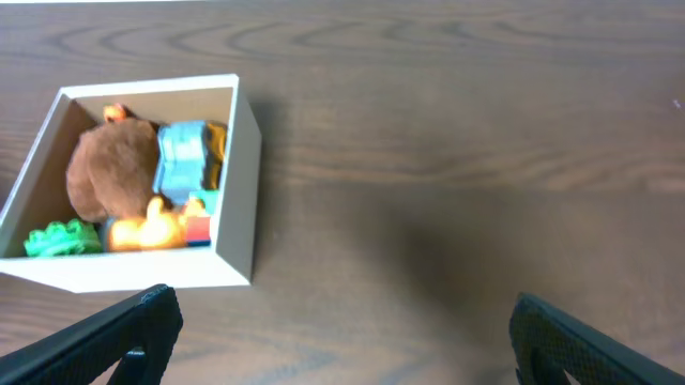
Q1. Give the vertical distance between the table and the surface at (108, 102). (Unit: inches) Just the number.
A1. 3.3

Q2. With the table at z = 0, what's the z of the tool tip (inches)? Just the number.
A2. 9.6

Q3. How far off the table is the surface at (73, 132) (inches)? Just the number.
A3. 3.1

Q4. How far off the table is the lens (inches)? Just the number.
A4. 13.6

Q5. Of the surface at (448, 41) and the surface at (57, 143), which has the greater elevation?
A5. surface at (57, 143)

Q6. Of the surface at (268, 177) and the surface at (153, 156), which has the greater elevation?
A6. surface at (153, 156)

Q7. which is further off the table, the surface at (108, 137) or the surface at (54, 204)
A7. surface at (108, 137)

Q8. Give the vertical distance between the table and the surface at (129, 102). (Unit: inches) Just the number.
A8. 3.2

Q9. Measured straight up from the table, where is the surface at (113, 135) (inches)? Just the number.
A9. 3.5

